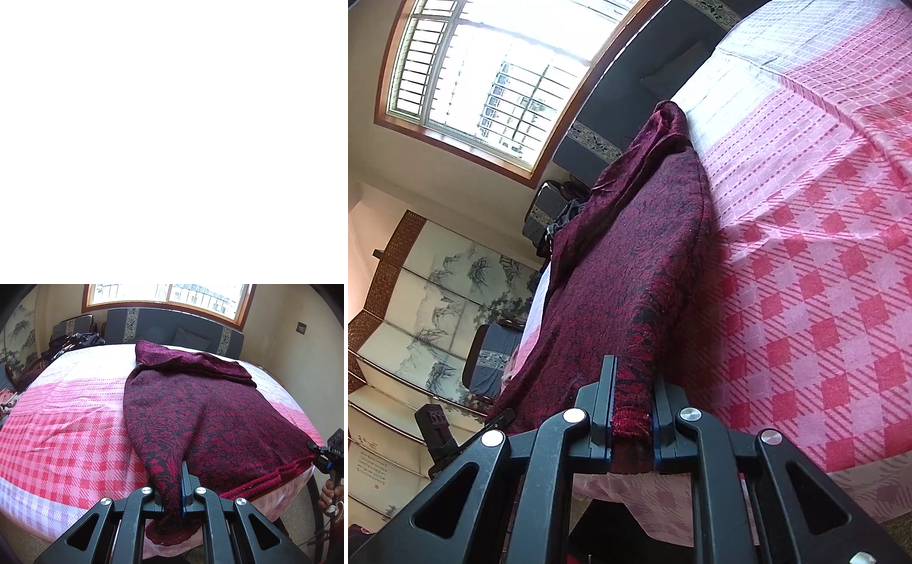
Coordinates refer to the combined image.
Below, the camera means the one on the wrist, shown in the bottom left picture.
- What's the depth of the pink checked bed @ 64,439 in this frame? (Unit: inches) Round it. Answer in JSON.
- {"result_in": 6}
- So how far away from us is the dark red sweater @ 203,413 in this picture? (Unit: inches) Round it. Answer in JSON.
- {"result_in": 8}
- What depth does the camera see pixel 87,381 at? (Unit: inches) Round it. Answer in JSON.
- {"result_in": 10}
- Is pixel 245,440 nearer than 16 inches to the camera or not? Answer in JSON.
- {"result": true}
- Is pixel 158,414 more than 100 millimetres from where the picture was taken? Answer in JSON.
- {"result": true}
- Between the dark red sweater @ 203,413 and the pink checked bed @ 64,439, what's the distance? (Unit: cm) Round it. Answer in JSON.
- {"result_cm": 23}
